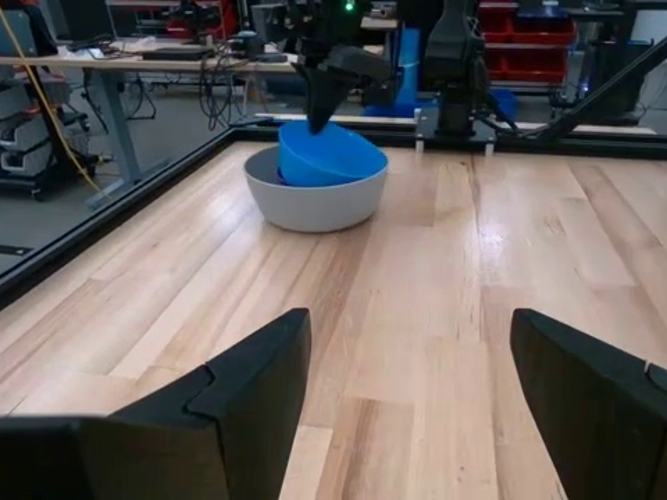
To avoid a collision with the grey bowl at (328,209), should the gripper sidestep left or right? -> right
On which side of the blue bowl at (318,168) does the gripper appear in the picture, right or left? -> right
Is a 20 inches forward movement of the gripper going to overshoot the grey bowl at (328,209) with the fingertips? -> Yep
